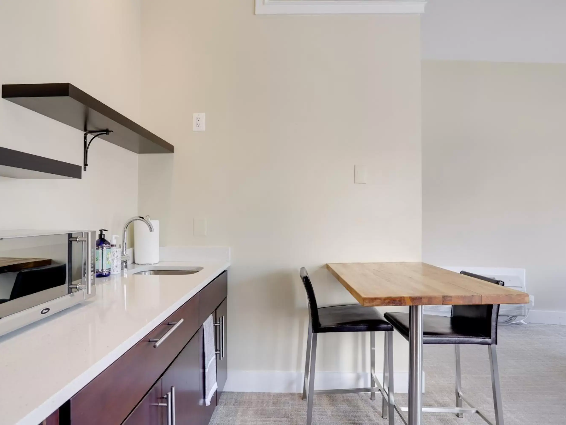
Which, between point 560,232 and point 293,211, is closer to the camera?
point 293,211

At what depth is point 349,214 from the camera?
220cm

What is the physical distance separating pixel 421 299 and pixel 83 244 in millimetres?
1222

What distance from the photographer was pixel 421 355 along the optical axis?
4.76 ft

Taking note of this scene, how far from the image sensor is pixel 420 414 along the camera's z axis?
1.43 metres

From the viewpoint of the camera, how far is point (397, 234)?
7.20 ft

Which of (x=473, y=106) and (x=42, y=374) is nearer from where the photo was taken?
(x=42, y=374)

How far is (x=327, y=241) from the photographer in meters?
2.20

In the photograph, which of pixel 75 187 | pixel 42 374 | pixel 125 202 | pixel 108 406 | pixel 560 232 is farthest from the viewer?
pixel 560 232

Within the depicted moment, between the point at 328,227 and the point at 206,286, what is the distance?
925 mm

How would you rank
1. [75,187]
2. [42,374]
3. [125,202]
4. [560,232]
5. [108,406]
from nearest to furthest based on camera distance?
[42,374] < [108,406] < [75,187] < [125,202] < [560,232]

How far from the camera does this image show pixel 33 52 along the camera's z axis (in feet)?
4.08

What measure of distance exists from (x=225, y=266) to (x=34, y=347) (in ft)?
4.27

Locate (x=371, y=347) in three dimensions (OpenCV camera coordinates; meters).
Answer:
(0.55, 0.84, 2.08)

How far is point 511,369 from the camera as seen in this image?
254cm

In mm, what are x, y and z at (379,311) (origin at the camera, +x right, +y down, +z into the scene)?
(641, 656, 2218)

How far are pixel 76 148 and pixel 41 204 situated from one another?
35cm

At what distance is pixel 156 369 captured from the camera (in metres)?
1.02

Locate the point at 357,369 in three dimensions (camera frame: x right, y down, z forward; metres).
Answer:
(0.49, 1.02, 2.19)

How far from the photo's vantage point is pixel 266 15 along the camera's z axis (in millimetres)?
2206

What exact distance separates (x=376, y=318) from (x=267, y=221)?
89cm

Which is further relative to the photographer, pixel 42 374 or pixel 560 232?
pixel 560 232

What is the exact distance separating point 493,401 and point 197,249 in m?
1.81
